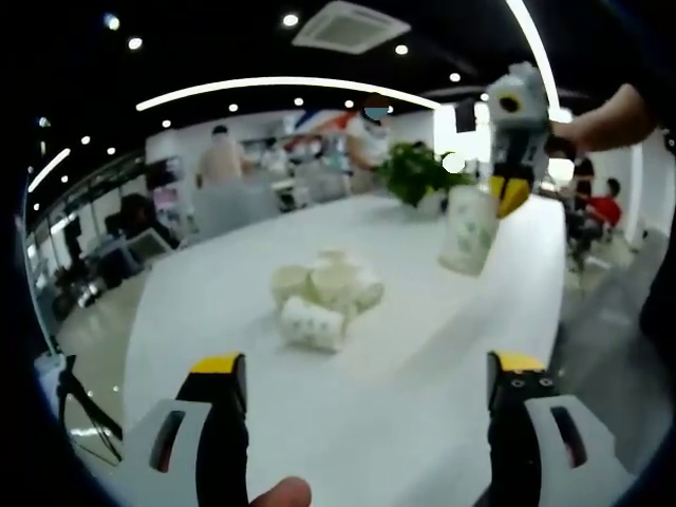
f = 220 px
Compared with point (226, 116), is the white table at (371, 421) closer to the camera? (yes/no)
yes
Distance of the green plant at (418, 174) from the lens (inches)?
about 29 inches
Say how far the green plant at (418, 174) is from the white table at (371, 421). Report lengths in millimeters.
about 746 millimeters
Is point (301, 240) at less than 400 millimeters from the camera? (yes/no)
no
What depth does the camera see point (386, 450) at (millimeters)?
about 173 millimeters
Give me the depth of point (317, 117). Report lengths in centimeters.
about 471 centimeters
